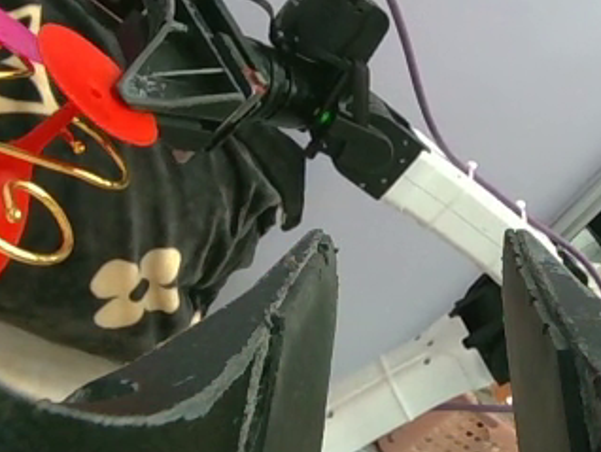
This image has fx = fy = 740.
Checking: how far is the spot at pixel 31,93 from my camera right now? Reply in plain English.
67.2 cm or so.
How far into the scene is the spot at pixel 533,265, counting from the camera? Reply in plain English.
11.4 cm or so.
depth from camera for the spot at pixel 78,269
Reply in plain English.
The spot at pixel 78,269 sits about 73.3 cm away.
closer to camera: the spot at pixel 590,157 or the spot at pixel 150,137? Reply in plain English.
The spot at pixel 150,137 is nearer the lens.
